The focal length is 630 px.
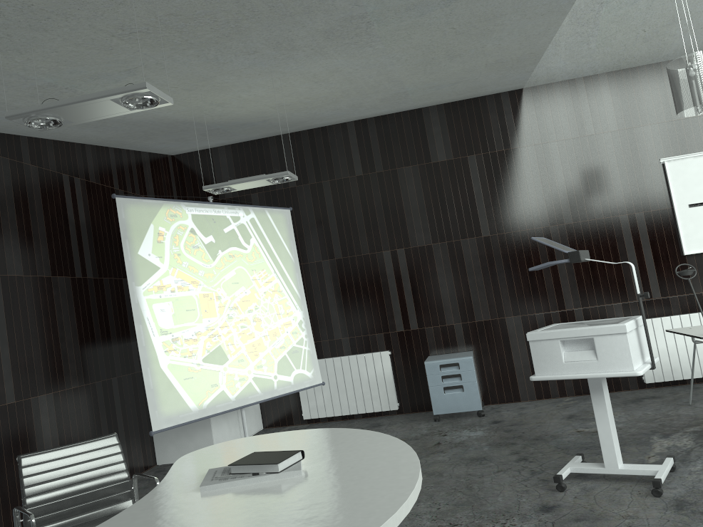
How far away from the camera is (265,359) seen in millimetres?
5702

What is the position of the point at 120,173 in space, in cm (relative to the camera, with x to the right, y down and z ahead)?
(-226, -88, 619)

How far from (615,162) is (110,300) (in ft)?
16.7

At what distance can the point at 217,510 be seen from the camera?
1.66 meters

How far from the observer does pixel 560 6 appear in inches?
148

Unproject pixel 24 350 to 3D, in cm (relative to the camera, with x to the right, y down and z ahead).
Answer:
(-231, 62, 449)

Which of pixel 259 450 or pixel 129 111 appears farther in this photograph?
pixel 129 111

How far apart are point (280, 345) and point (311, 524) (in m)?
4.49

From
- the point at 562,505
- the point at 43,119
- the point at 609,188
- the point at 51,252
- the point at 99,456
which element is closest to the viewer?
the point at 43,119

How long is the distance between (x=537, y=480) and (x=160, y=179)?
5042mm

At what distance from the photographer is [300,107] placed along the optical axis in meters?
5.66

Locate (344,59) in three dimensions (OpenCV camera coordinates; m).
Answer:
(-0.05, -1.35, 4.17)

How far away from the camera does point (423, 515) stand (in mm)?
3599

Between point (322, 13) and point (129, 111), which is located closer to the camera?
point (129, 111)

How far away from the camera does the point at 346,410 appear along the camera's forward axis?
6818 mm

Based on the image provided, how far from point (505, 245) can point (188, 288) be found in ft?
10.8

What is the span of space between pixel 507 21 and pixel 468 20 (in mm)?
324

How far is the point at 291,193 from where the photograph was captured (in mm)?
7115

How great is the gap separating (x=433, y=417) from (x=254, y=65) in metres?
3.78

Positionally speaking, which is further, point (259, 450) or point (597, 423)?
point (597, 423)

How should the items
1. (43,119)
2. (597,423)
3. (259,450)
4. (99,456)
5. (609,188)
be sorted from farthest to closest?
(609,188)
(597,423)
(99,456)
(43,119)
(259,450)

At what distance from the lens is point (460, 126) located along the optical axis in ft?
22.3

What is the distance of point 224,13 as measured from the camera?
116 inches
